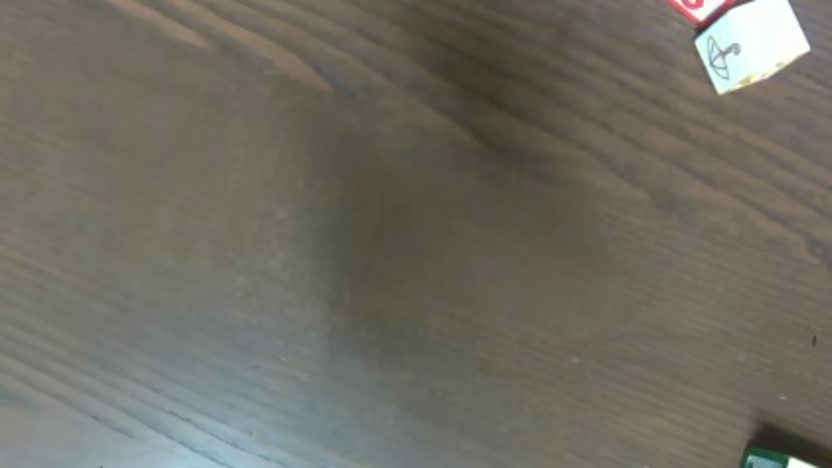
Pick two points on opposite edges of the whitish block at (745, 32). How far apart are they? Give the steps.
Actual size ≈ 3.4 cm
Edges: (733, 9), (767, 76)
Size in the image = √((767 - 733)² + (76 - 9)²) = 75 px
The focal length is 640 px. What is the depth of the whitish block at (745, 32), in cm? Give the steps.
Distance from the camera = focal length × actual size / size in the image = 640 × 3.4 / 75 = 29.0 cm
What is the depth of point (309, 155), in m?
0.303
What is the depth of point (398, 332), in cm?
29.5
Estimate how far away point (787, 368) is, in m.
0.300
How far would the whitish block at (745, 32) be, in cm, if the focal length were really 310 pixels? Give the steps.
Distance from the camera = focal length × actual size / size in the image = 310 × 3.4 / 75 = 14.1 cm
